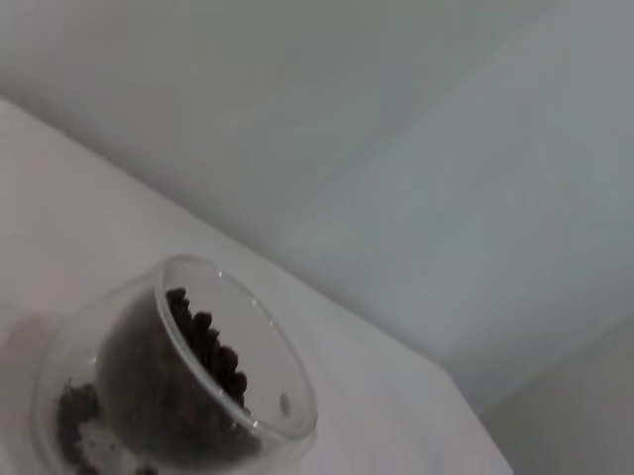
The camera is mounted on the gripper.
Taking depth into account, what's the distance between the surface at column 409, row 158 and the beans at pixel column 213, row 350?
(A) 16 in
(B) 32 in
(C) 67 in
(A) 16 in
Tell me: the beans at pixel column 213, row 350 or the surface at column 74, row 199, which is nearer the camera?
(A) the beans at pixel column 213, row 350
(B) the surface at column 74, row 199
(A) the beans at pixel column 213, row 350
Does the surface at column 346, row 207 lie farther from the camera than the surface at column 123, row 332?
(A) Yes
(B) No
(A) Yes
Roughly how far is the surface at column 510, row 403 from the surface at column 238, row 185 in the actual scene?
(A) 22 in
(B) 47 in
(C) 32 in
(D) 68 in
(C) 32 in
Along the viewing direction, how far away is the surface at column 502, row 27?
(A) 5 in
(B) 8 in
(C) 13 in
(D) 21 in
(D) 21 in
